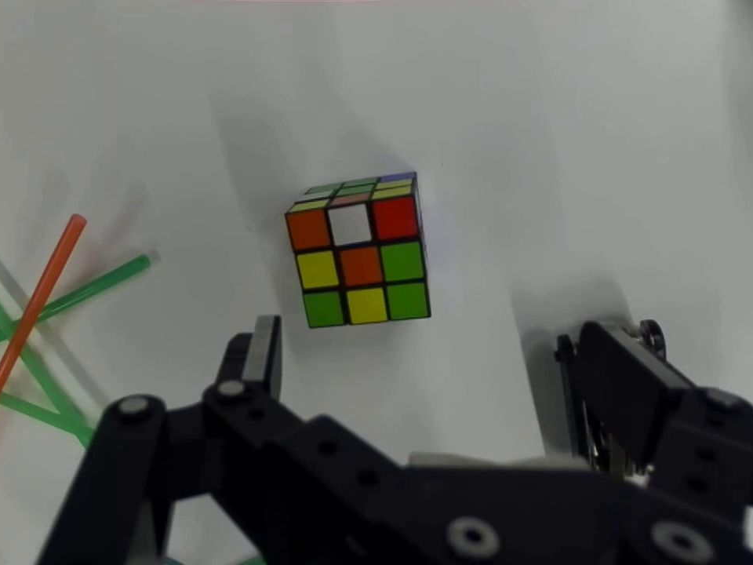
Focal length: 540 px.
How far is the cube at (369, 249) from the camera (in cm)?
22.2
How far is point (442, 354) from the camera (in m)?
0.289
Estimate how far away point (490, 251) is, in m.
0.264
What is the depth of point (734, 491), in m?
0.082
